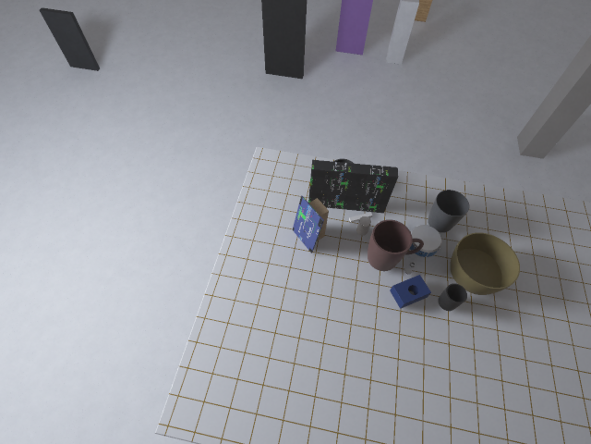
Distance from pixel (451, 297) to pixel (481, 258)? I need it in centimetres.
about 14.9 centimeters
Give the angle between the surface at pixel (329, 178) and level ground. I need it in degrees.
about 90 degrees
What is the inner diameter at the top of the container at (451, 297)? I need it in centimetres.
about 4.3 centimeters
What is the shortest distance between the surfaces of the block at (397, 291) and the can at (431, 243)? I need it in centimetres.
about 6.9 centimeters
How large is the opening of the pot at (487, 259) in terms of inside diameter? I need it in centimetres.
about 14.7 centimeters
